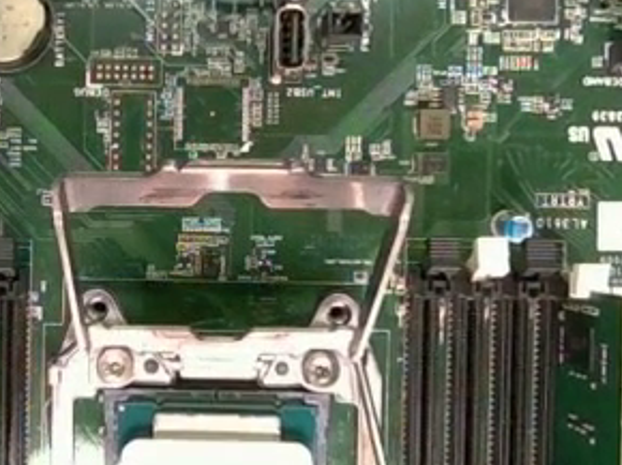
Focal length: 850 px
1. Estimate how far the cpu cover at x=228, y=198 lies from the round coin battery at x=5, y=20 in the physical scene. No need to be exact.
I'd say 0.07 m.
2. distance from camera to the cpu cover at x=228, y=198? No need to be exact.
Around 0.20 m.
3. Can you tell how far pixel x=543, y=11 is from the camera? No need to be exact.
About 0.21 m from the camera.
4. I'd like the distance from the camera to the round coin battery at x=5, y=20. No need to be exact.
About 0.18 m.
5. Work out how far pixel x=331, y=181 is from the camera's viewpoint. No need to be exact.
0.20 m or so.
